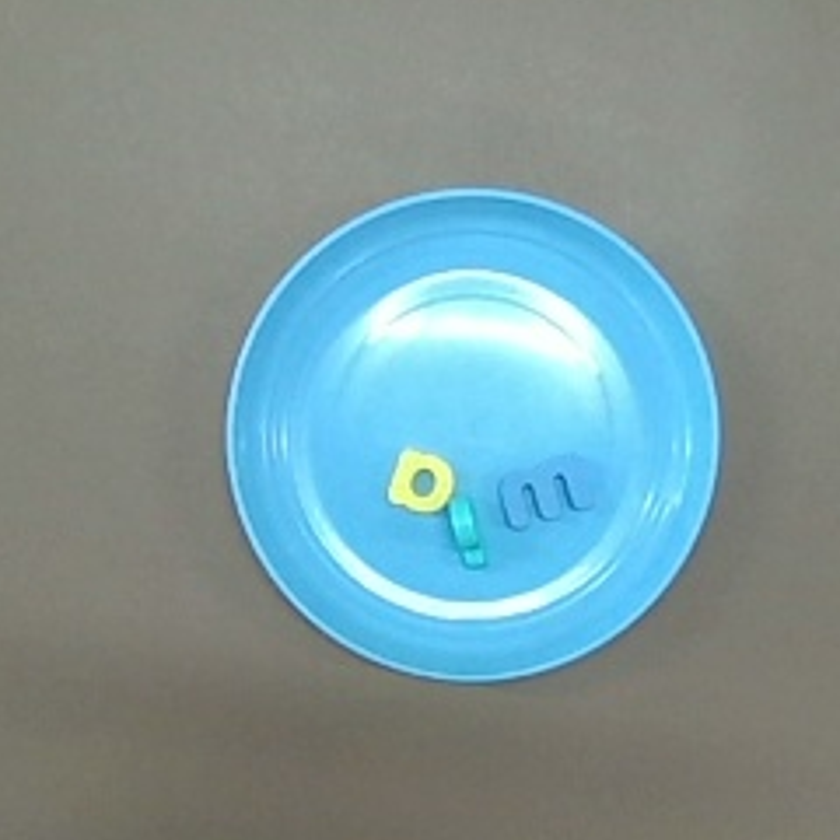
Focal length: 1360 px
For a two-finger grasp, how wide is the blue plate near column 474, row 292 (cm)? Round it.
My estimate is 20 cm.
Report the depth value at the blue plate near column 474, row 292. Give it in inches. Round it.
22 in, roughly.
